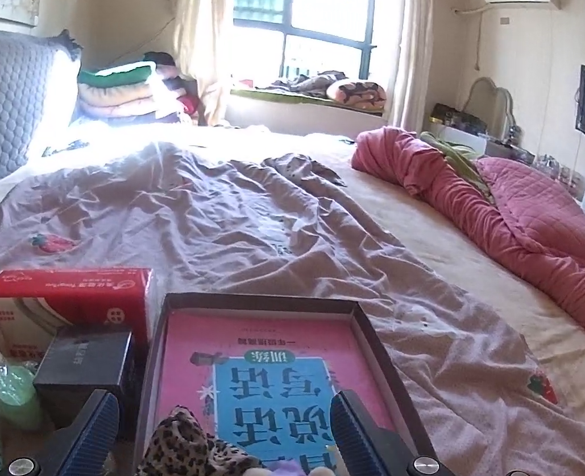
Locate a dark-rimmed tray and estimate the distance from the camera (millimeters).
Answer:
(380, 345), 343 millimeters

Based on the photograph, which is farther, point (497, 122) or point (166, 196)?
point (497, 122)

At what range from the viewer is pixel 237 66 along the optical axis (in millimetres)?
3264

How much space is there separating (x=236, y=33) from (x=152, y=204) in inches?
127.62

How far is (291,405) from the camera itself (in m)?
0.285

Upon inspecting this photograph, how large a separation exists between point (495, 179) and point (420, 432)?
1047 mm

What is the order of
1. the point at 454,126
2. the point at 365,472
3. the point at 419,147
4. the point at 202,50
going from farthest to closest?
the point at 454,126
the point at 202,50
the point at 419,147
the point at 365,472

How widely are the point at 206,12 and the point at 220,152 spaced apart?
1.859 meters

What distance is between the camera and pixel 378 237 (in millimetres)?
690

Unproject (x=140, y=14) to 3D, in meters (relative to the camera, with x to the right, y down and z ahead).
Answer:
(-1.069, -1.858, 2.214)

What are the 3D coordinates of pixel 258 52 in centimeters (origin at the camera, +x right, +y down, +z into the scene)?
(-25.6, -193.8, 329.0)

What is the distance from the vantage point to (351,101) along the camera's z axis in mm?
2982

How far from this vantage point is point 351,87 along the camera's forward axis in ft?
9.677

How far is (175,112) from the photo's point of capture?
6.233 feet

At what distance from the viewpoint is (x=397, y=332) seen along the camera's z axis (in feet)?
1.330

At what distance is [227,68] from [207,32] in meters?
0.340

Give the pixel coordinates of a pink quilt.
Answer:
(564, 248)

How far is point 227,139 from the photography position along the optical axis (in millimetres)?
1476

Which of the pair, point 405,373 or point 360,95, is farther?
point 360,95
